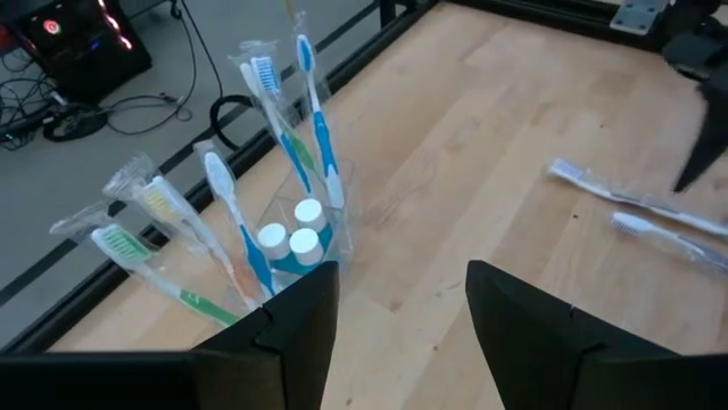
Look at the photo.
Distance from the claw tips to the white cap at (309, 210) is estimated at 19.5 cm.
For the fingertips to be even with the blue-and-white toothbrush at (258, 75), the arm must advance 19.7 cm.
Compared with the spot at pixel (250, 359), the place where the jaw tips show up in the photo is higher.
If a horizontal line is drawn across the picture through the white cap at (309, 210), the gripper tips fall below it.
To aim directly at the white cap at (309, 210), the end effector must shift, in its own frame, down.
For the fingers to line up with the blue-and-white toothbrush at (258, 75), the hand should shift 9.2 cm to the left.
